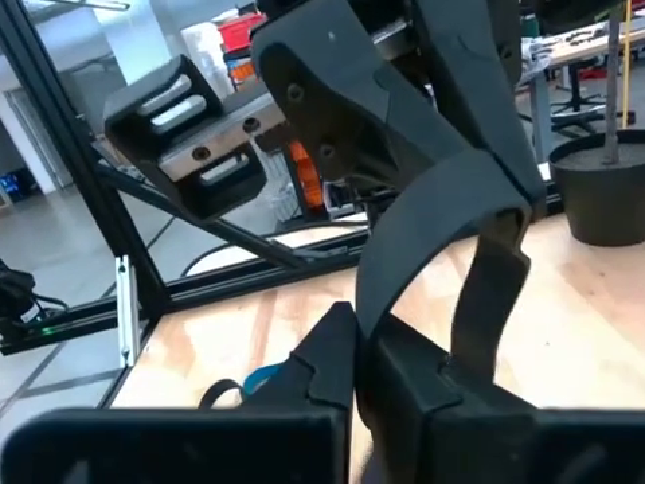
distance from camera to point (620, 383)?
I'd estimate 32.0 cm.

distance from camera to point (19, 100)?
I'd estimate 451.6 cm.

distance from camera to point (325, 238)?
I'd estimate 68.2 cm.

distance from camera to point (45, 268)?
I'd estimate 337.0 cm.

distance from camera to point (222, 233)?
I'd estimate 57.9 cm.

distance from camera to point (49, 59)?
I'd estimate 50.6 cm.

